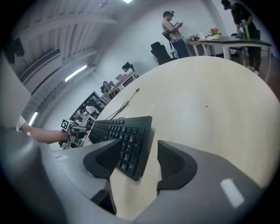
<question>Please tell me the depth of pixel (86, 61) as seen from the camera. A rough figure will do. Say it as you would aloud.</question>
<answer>two hundred twenty-five centimetres</answer>
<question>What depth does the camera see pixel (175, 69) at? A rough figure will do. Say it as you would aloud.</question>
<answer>twenty-seven centimetres</answer>
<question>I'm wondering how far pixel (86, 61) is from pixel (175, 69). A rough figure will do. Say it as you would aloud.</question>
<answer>four hundred eight centimetres</answer>
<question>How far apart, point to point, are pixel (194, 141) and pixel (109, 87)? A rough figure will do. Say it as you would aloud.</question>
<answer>two hundred forty-four centimetres</answer>
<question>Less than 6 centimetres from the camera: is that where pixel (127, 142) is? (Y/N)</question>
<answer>N</answer>
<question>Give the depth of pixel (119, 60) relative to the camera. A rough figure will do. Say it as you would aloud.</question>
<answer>two hundred thirty-six centimetres</answer>
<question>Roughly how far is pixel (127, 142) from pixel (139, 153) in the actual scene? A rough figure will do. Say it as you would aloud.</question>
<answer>four centimetres</answer>
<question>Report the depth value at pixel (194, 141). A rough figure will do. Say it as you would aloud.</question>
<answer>eight centimetres</answer>
